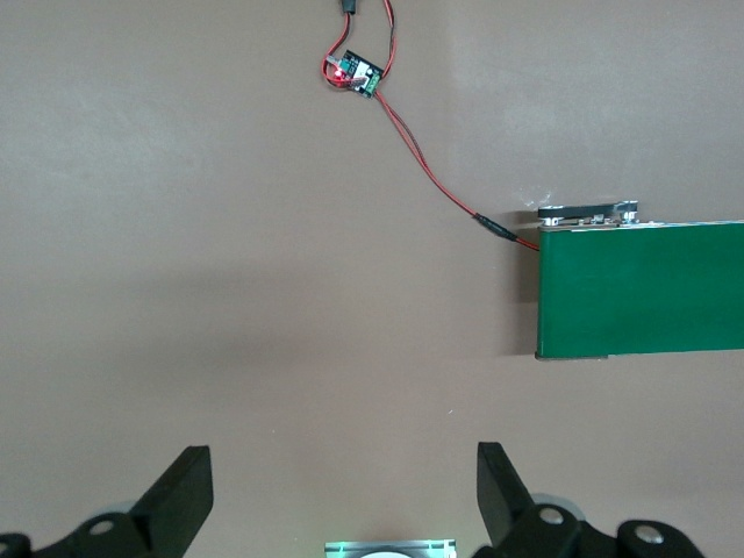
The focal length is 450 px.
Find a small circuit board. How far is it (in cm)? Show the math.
Pixel: (363, 72)
Endpoints: (339, 63), (377, 85)
Apparent size = √((377 - 339)² + (85 - 63)²) = 44 px
Real size ≈ 5.0 cm
Depth = focal length · real size / apparent size = 450 · 5.0 / 44 = 51.1 cm
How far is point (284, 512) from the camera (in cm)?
66.3
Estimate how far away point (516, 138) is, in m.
0.539
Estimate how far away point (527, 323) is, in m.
0.591
